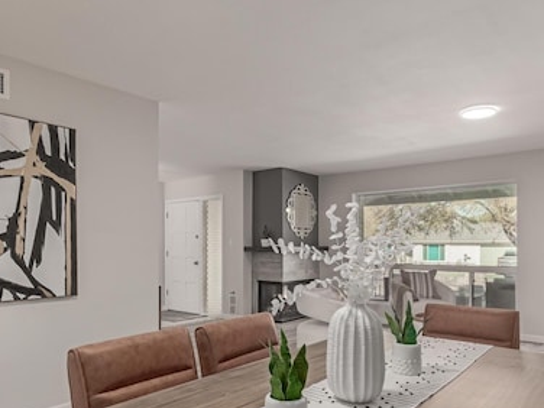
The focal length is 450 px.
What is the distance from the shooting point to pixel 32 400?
2861mm

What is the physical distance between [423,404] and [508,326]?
1174 millimetres

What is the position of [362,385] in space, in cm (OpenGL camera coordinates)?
(26, -53, -129)

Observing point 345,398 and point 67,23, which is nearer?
point 345,398

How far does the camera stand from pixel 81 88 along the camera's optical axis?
329 cm

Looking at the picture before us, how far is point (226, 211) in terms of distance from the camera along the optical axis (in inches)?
288

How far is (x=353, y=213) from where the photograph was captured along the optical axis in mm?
1365

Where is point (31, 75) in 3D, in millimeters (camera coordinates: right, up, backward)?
(-1581, 832, -3013)

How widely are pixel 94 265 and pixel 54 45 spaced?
1491mm

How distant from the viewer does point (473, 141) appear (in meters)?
5.13

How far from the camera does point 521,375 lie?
1619mm

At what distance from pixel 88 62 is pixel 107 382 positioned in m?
2.26

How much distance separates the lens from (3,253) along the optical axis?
9.12ft

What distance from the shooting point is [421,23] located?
2.50 m

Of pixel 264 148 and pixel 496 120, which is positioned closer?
pixel 496 120

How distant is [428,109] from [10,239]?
3.37m

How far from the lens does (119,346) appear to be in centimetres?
151

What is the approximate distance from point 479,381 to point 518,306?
16.0 ft

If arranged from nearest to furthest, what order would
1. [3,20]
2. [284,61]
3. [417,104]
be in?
[3,20]
[284,61]
[417,104]

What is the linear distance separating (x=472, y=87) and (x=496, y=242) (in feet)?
10.9

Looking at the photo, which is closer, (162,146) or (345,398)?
(345,398)

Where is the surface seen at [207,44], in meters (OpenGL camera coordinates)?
(-0.38, 0.93, -2.73)

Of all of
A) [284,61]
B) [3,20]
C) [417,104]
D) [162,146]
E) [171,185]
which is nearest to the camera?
[3,20]
